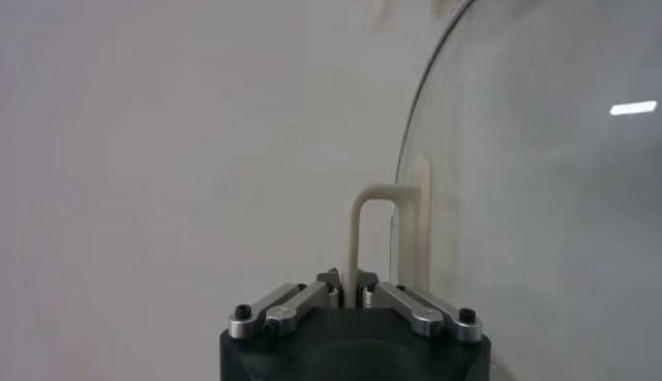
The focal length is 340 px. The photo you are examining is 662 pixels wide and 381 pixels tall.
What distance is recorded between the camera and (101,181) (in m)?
0.586

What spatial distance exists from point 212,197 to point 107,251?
210 mm

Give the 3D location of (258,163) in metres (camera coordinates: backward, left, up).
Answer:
(-0.570, 0.125, 0.048)

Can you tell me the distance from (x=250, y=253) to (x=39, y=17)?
536mm

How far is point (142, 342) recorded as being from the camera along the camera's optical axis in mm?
588

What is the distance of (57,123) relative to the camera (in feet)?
1.924

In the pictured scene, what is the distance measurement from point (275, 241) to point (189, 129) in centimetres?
23.9

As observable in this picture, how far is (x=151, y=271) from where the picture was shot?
1.912ft

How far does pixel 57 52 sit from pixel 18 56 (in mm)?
67

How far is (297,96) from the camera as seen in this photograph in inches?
22.21

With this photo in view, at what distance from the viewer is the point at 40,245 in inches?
23.00

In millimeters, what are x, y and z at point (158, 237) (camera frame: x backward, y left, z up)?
(-581, 299, -78)

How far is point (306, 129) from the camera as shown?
0.564 m

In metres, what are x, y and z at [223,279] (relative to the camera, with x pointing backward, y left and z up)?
(-0.577, 0.185, -0.148)

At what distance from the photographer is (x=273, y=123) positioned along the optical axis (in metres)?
0.568

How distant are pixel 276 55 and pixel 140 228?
0.375 m

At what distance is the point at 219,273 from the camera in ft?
1.895

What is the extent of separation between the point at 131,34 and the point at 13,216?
14.86 inches
